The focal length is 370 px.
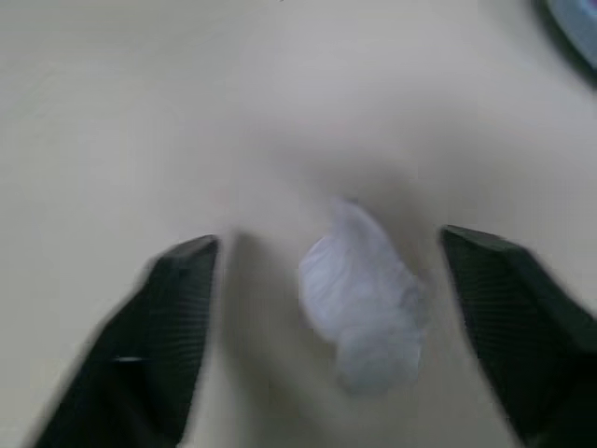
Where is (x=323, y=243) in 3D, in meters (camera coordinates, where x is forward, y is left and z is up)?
(0.119, -0.009, -0.007)

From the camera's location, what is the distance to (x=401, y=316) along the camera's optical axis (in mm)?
103

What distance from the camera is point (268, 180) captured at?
131 millimetres

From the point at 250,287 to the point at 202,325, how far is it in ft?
0.108

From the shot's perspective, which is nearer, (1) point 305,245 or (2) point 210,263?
(2) point 210,263

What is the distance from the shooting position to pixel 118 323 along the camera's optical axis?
2.48 inches

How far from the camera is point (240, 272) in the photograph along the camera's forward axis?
0.117 m

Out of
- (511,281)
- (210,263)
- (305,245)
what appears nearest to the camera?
(511,281)

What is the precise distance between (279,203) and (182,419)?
2.94 inches

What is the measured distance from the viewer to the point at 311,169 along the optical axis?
132 mm

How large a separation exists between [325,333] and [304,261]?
2.3 centimetres

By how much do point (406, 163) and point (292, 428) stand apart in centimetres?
9.2

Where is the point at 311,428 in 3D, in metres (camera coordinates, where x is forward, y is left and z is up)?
(0.097, -0.004, -0.056)

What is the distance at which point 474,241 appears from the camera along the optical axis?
0.083m

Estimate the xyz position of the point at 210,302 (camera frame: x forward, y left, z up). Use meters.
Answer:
(0.090, 0.021, -0.020)

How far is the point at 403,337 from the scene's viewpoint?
101mm

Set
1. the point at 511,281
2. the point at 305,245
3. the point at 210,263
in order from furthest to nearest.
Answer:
the point at 305,245 → the point at 210,263 → the point at 511,281

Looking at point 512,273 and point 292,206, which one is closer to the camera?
point 512,273

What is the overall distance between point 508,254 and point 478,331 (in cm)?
2.0

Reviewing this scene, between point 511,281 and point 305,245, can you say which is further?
point 305,245

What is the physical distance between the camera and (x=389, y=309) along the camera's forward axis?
104mm

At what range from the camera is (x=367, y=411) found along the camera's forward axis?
9.6cm

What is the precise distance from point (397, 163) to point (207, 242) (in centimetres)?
7.4
